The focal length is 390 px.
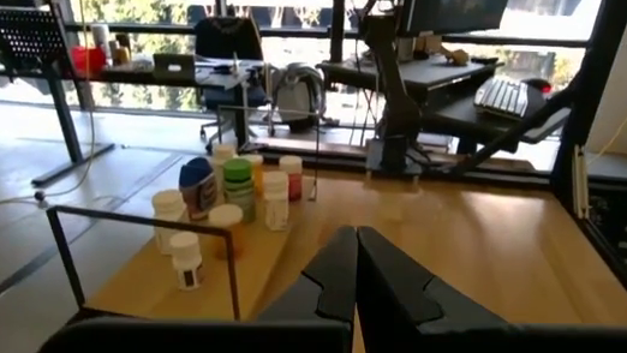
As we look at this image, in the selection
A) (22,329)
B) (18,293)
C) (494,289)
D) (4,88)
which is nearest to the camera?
(494,289)

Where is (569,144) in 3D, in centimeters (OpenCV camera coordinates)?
(50.8, -6.3, 75.6)

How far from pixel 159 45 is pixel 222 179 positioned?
3.227 metres

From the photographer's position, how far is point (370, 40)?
0.866 meters

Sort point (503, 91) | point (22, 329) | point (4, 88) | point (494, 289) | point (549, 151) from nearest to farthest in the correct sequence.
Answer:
point (494, 289)
point (549, 151)
point (503, 91)
point (22, 329)
point (4, 88)

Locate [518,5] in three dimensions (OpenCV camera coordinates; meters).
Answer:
(1.455, -1.216, 2.720)

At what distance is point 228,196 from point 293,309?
570mm

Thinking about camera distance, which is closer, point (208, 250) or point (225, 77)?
point (208, 250)

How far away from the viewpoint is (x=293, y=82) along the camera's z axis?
11.022 feet

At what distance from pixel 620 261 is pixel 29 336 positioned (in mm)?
1847

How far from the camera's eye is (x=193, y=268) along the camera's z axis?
48.2cm

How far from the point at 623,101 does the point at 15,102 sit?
221.97 inches

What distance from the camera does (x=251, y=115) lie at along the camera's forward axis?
2682 millimetres

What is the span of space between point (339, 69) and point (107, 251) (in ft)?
4.870

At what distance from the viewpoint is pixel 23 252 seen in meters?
1.963

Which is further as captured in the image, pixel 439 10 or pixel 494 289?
pixel 439 10

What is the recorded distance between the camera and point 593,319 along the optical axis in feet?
1.583

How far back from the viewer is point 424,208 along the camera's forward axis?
738 mm

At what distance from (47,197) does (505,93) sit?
2703 mm

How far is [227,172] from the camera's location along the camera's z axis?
60.0 centimetres

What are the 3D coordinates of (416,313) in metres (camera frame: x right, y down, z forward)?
(0.016, 0.021, 0.060)

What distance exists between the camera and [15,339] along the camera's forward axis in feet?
4.796

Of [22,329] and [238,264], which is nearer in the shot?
[238,264]
